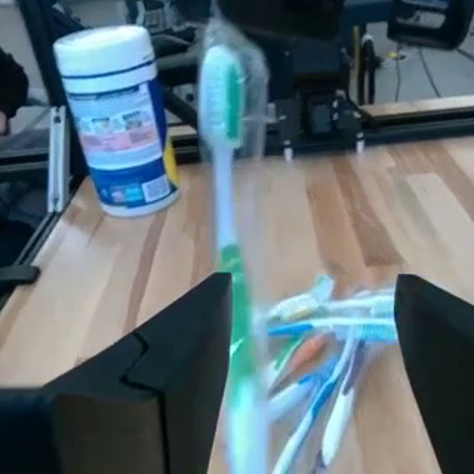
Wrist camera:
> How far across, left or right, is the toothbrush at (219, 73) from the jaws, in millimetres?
Left by 26 millimeters.
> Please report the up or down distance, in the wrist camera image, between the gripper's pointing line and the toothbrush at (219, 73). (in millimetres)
Up by 44 millimeters.
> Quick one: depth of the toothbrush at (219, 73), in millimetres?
146 millimeters.
